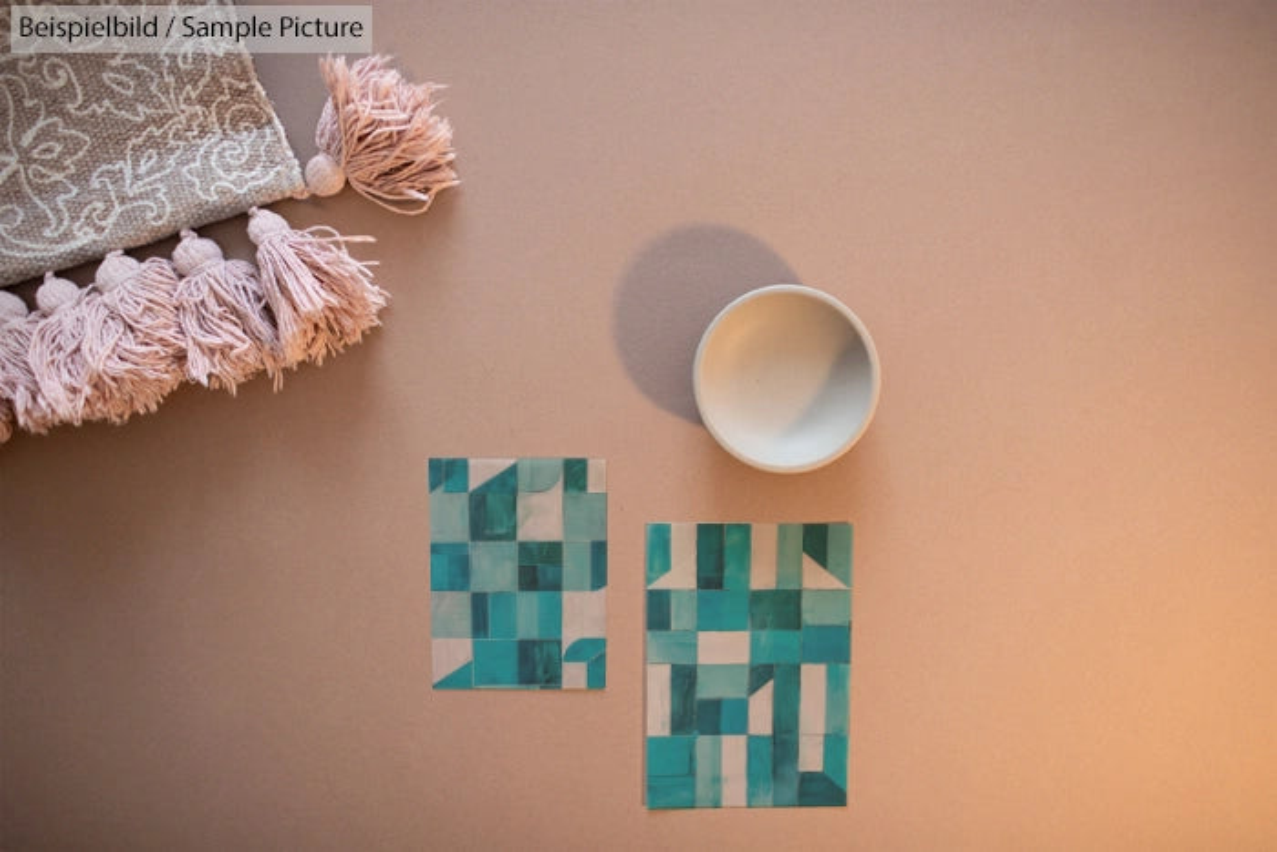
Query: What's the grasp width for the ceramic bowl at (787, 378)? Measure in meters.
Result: 0.114 meters
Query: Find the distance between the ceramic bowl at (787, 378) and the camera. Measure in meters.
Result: It's 0.705 meters away.
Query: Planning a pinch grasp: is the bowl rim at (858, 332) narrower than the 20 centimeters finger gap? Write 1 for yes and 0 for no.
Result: 1
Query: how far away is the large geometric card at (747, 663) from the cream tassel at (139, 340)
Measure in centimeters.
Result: My estimate is 41.9 centimeters.
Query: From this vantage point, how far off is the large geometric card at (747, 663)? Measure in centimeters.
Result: It's roughly 73.3 centimeters from the lens.
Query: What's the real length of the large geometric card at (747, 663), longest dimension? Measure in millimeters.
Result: 180 millimeters or so.
